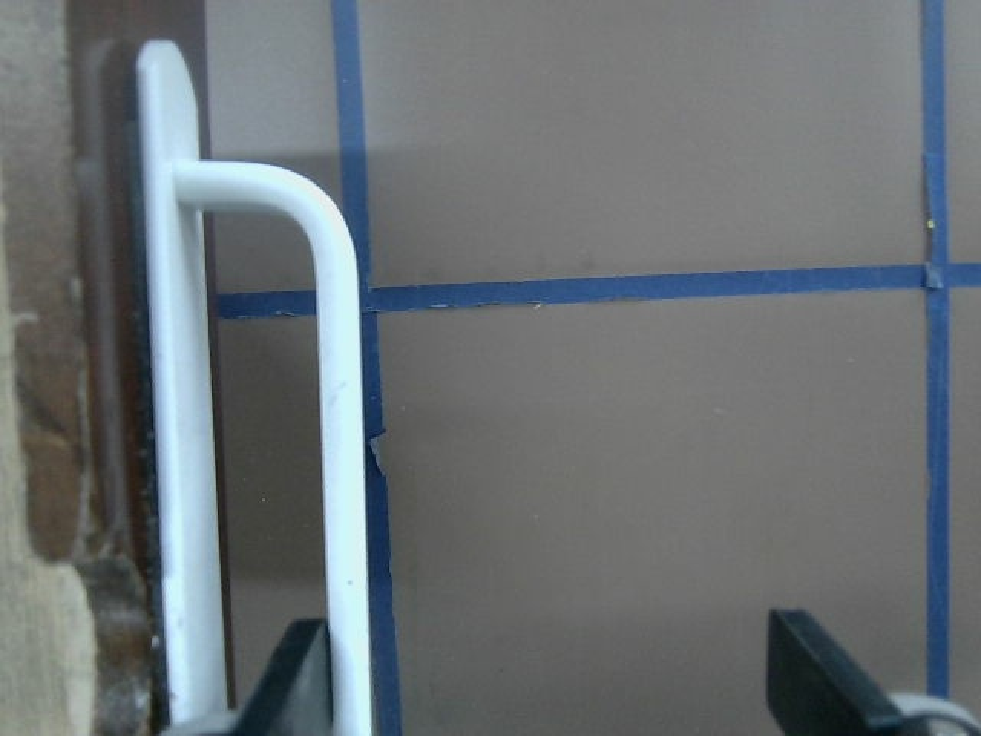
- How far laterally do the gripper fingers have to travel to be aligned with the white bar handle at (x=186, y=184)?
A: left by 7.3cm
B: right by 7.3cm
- A: left by 7.3cm
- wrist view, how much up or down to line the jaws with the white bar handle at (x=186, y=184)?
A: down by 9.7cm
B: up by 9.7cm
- B: up by 9.7cm
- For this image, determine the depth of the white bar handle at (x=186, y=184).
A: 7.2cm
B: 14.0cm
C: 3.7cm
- B: 14.0cm
